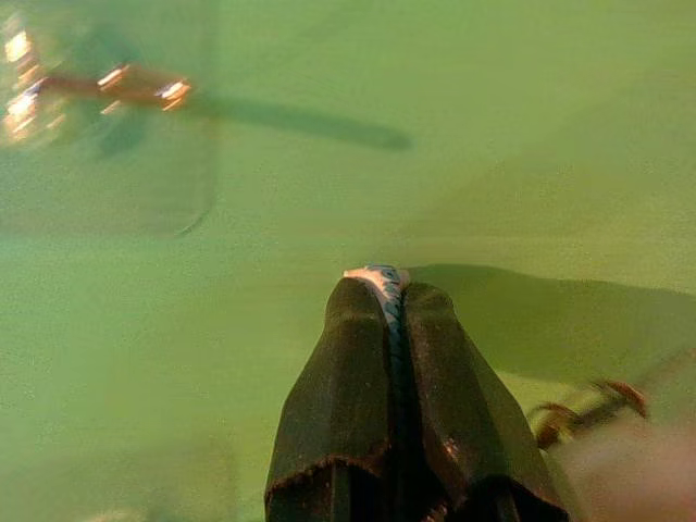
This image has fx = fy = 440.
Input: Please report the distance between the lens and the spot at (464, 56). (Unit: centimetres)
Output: 10.6 cm
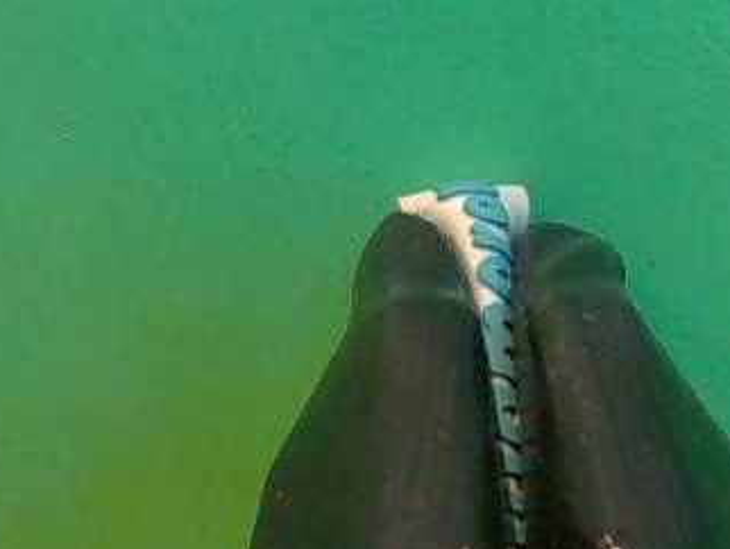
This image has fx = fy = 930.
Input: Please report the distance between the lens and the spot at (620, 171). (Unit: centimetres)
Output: 10.0 cm
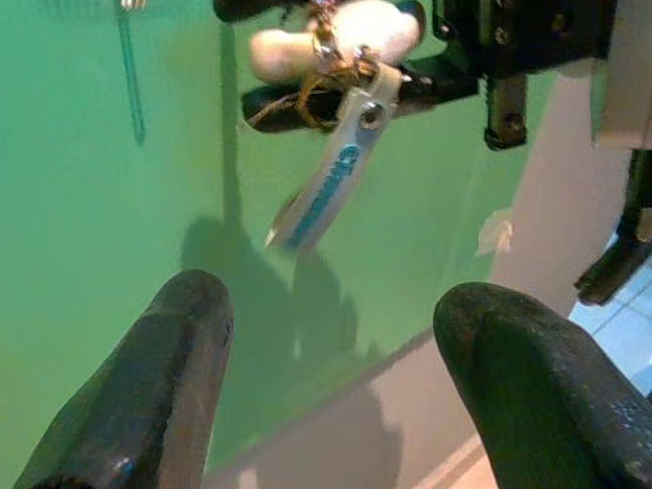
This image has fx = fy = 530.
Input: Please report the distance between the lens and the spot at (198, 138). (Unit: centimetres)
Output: 22.8 cm
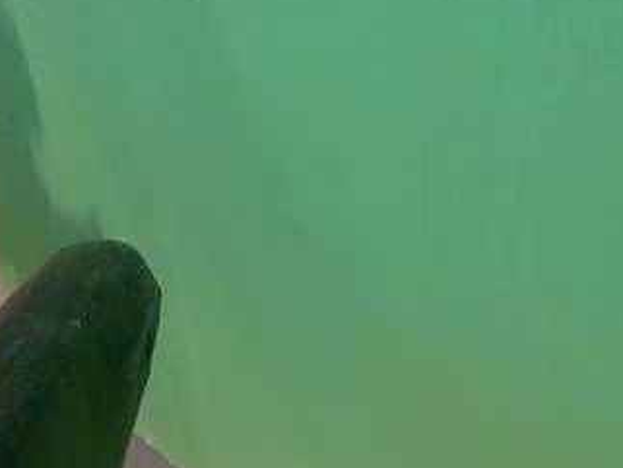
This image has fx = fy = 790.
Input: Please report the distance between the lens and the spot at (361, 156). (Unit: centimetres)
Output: 17.7 cm
